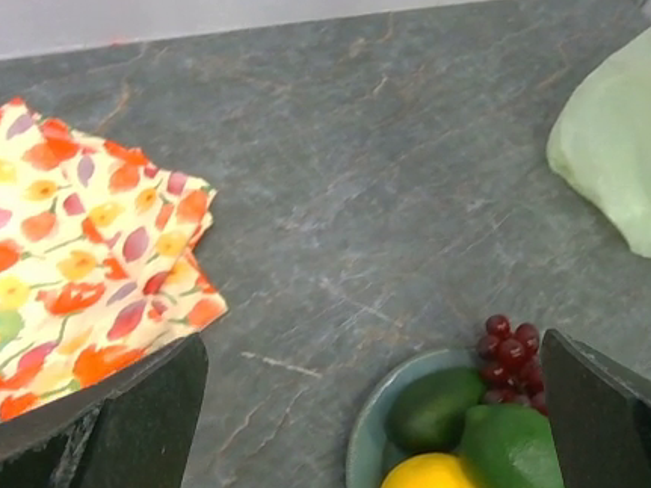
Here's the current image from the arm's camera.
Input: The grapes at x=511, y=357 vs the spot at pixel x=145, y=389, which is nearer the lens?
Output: The spot at pixel x=145, y=389
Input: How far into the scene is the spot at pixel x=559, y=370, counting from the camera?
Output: 0.130 m
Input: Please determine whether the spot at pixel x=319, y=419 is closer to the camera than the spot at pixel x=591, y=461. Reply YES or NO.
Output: NO
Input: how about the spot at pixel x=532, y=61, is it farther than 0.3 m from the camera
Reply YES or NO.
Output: YES
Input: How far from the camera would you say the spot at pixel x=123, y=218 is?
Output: 0.512 m
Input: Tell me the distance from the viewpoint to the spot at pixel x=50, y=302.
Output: 0.452 m
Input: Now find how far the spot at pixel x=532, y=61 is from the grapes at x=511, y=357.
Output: 0.476 m
